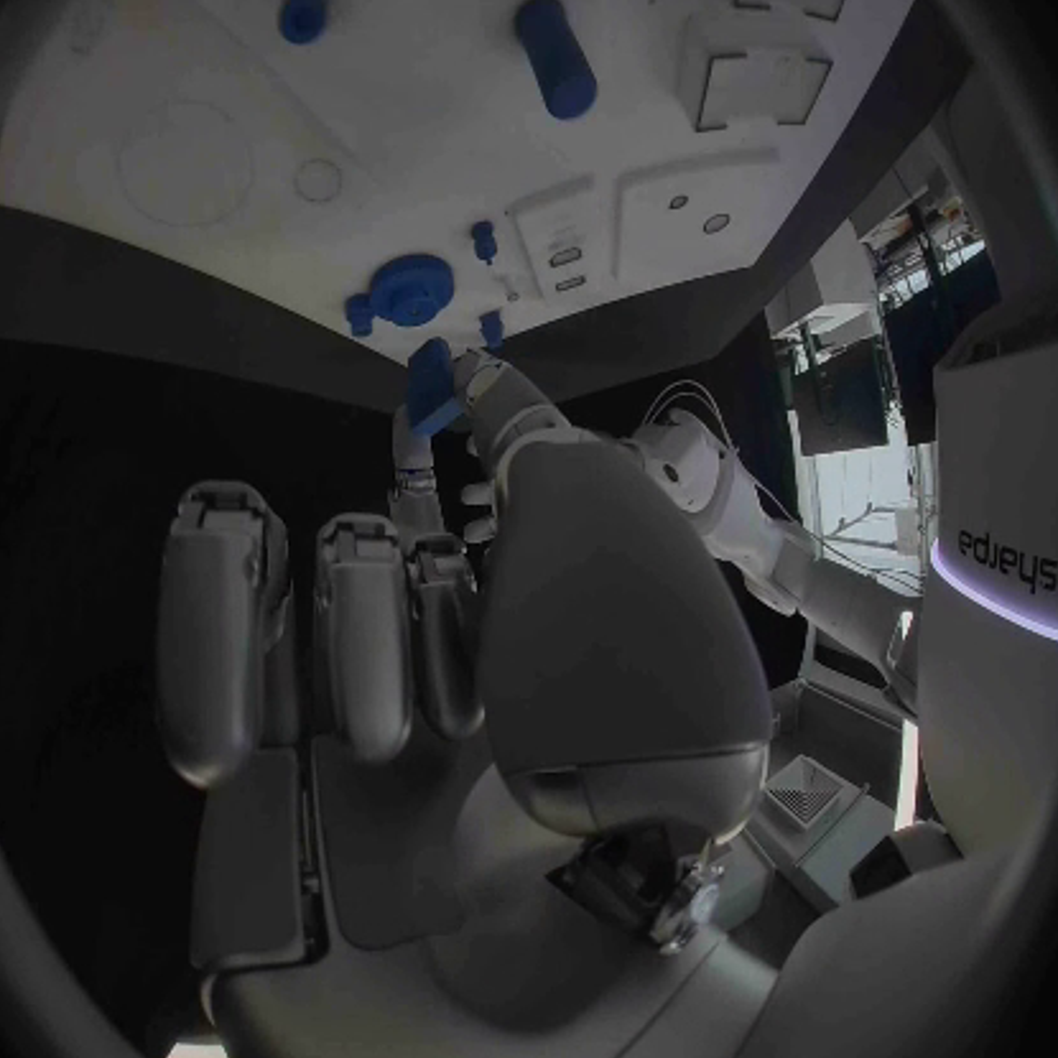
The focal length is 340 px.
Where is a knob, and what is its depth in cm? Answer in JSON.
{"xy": [411, 284], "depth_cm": 20.4}
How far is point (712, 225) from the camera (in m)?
0.19
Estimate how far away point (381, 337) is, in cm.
28.4
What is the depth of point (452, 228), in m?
0.18
